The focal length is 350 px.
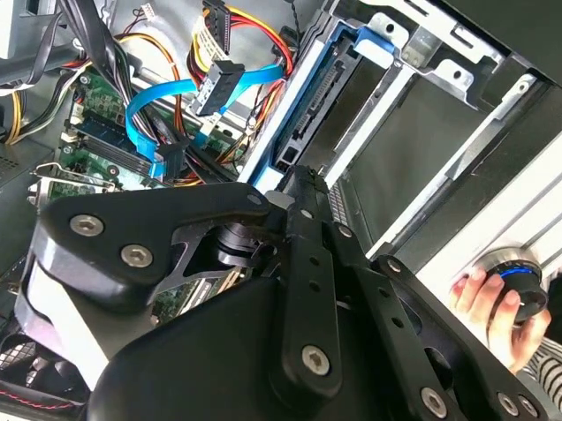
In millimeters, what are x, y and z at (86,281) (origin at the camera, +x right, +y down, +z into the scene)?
(-37, 13, 65)

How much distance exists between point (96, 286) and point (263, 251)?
5.2cm

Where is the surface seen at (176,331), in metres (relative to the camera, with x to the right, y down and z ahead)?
(-0.019, 0.022, 0.063)

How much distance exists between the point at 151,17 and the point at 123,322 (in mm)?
284

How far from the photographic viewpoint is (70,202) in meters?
0.074

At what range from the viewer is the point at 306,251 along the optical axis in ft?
0.307

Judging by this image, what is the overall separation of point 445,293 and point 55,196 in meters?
0.456

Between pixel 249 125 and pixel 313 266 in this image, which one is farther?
pixel 249 125

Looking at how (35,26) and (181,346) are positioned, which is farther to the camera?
(35,26)

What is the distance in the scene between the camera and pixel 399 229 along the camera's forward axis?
0.181m

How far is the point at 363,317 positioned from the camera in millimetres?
87

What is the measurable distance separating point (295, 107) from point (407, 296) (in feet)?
0.346

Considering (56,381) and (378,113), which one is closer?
(378,113)

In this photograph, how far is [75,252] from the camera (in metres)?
0.064

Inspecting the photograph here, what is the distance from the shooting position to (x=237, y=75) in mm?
135

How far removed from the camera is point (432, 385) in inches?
2.75

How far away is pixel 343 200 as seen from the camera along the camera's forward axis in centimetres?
29.6

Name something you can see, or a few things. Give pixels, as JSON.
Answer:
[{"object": "loose blue data wire", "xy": [166, 157]}]
